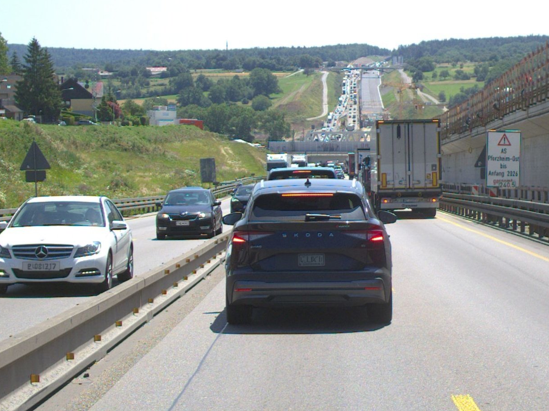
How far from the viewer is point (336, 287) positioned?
615 inches

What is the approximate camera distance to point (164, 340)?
50.1 feet

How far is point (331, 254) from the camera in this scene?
15702 mm

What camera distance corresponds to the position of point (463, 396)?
1102 cm

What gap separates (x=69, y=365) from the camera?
1209 cm

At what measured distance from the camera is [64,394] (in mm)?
11316

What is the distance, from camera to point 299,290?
15.7 meters

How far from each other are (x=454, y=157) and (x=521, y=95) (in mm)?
10635

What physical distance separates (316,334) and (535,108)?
51.1m

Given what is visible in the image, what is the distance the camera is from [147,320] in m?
16.4

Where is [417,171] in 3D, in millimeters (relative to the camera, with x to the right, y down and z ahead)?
(5734, -1359, 61462)

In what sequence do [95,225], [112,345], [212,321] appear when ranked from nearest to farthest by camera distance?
[112,345] → [212,321] → [95,225]

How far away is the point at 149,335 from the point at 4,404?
6043 mm

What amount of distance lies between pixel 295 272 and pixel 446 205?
48718 millimetres

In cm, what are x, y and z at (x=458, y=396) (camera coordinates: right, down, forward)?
(133, 137, 1104)

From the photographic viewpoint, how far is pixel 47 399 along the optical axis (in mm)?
10710

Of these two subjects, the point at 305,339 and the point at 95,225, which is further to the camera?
the point at 95,225

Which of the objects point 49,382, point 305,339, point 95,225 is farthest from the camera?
point 95,225

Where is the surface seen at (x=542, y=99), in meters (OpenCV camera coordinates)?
(10.74, -4.23, 61.25)

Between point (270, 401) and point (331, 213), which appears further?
point (331, 213)

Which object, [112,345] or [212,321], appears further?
[212,321]

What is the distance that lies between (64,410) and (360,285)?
221 inches

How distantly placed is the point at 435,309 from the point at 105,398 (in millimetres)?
8108
